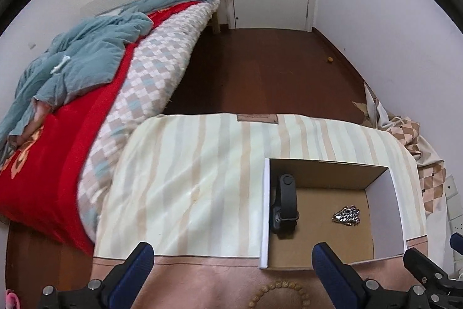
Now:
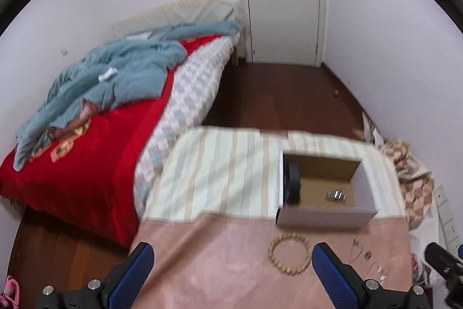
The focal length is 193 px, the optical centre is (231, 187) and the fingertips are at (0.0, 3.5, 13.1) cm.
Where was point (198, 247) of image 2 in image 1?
[156, 302]
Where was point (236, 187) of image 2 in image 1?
[200, 213]
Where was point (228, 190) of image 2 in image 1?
[189, 218]
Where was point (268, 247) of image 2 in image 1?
[249, 302]
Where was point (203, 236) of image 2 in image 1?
[162, 288]
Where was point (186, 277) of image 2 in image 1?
out of view
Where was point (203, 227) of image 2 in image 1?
[158, 276]
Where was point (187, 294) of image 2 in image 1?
out of view
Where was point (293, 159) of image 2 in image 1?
[286, 166]
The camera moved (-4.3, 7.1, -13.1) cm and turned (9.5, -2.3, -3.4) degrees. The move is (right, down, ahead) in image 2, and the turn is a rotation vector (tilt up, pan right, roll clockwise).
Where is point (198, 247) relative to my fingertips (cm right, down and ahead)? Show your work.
Same point in image 1: (156, 302)
Lens distortion: too large to triangulate
Depth by eye: about 31.5 cm
Right of the camera: about -5.8 cm
Down from the camera: about 10.2 cm
Offset = (right, down, depth) - fingertips = (-5.8, 10.2, 31.5) - (0.0, 3.5, 13.1) = (-5.8, 6.7, 18.4) cm
Is that point where the fingertips would close? no
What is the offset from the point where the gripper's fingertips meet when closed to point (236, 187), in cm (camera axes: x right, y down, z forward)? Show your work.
Same point in image 1: (200, 213)
Lens distortion: small
Corrected for the turn = (200, 213) rotated by (-9.5, 2.3, 3.4) degrees = (204, 245)
Disparity in y = 245 - 187 = 58 px
Pixels from centre = 245 - 187 = 58 px
Depth = (focal length * move down - pixels from centre * move ahead) / disparity = (193 * 7.1 - 58 * (-13.1)) / 58 = (1370.3 - (-759.8)) / 58 = 2130.1 / 58 = 36.7 cm
Right of the camera: about 0.8 cm
Down from the camera: about 0.1 cm
Offset = (right, down, depth) - fingertips = (0.8, 0.1, 36.7) - (0.0, 3.5, 13.1) = (0.8, -3.4, 23.6) cm
Is that point where the fingertips would close? no
